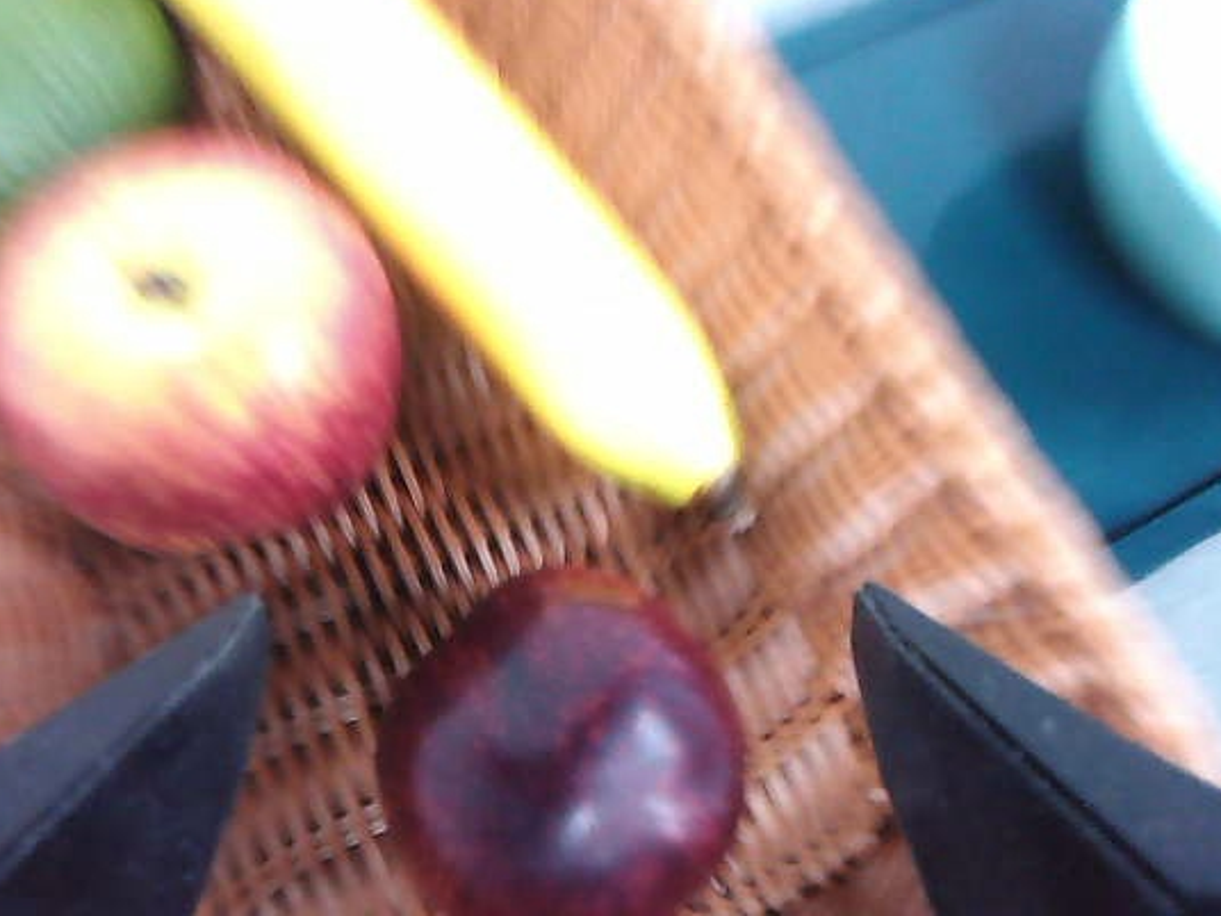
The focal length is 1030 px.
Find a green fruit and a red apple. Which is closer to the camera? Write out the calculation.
Green fruit: at (48, 55), depth ~ 19.8 cm
Red apple: at (185, 329), depth ~ 16.4 cm
Compare the depths: 16.4 < 19.8
Closer to the camera: red apple
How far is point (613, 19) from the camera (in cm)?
22.2
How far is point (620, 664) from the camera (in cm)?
15.5
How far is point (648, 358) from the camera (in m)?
0.194
